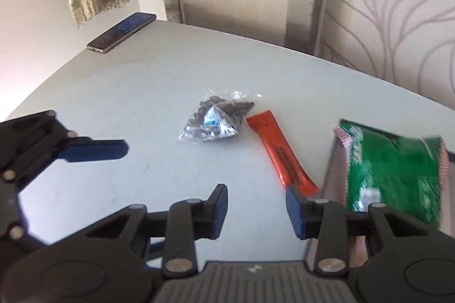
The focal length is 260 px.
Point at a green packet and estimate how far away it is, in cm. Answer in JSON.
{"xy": [392, 171], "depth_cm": 18.9}
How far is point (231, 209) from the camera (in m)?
0.237
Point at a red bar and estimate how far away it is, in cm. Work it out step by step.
Location: (280, 153)
Edge pixels: (271, 161), (291, 149)
Size in the image = √((291 − 271)² + (161 − 149)²) = 23 px
True size ≈ 2.5 cm
Distance from the camera = focal length × true size ÷ size in the image = 260 × 2.5 ÷ 23 = 28.3 cm
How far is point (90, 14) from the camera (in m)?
0.433
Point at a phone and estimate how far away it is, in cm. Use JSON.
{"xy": [121, 32], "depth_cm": 46.2}
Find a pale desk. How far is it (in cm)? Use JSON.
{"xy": [119, 108], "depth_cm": 32.7}
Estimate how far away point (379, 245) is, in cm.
6.3
